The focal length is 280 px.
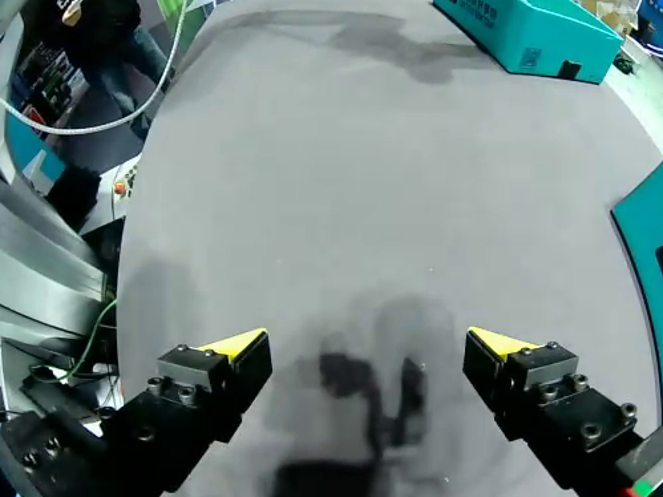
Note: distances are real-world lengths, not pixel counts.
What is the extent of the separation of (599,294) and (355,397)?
0.279 m

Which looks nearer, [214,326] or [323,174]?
[214,326]

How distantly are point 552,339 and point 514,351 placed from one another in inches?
7.92

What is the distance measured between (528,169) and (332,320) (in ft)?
0.922

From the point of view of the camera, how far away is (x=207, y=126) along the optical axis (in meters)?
0.355

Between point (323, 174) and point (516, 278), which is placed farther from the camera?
point (323, 174)

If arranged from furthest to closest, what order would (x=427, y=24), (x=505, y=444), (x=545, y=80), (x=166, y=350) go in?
(x=427, y=24)
(x=545, y=80)
(x=166, y=350)
(x=505, y=444)

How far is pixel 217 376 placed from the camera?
70mm

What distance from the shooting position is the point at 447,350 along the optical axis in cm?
21.3

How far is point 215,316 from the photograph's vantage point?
250 mm

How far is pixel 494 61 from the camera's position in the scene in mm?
356

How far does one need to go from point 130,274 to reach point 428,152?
15.08 inches

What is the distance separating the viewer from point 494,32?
0.322 meters

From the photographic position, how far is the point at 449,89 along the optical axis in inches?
13.01

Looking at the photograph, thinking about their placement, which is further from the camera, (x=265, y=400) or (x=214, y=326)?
(x=214, y=326)

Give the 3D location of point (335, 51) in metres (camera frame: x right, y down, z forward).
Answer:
(-0.003, -0.334, 0.395)

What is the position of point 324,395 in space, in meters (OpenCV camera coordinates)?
(-0.009, 0.122, 0.213)

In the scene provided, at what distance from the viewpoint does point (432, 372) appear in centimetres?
20.7

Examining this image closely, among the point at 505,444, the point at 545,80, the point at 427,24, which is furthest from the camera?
the point at 427,24

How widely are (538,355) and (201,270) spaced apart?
285 mm

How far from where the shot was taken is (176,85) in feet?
1.408

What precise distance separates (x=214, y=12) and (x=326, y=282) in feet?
3.140

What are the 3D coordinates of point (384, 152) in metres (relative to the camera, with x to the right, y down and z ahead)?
(0.058, -0.107, 0.296)
